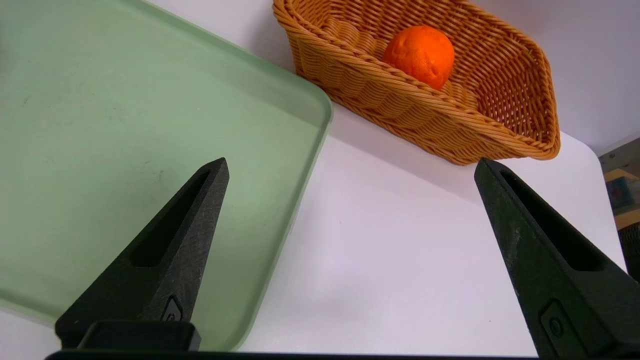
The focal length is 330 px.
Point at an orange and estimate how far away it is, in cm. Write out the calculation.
Position in the image: (418, 53)
Endpoints: (394, 37), (452, 67)
Span in pixels = √((452 − 394)² + (67 − 37)²) = 65 px
Real span ≈ 6.6 cm
Depth = focal length × real span ÷ span in pixels = 330 × 6.6 ÷ 65 = 33.5 cm
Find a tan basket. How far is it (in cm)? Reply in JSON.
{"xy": [454, 133], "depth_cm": 31.3}
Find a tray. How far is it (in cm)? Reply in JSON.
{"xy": [138, 99], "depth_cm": 27.4}
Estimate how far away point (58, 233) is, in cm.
21.1
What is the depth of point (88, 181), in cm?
23.1
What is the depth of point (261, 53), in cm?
34.8
